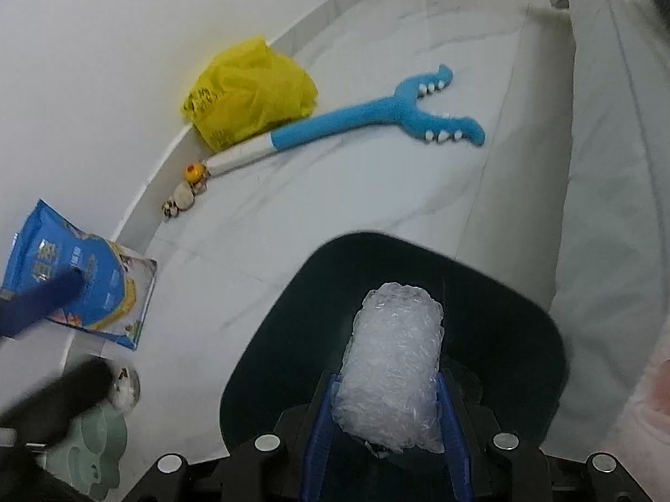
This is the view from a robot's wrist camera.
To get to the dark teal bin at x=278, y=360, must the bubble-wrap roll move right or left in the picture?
left
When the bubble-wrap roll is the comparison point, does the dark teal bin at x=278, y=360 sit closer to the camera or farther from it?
farther
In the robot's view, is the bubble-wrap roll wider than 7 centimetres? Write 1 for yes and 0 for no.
0
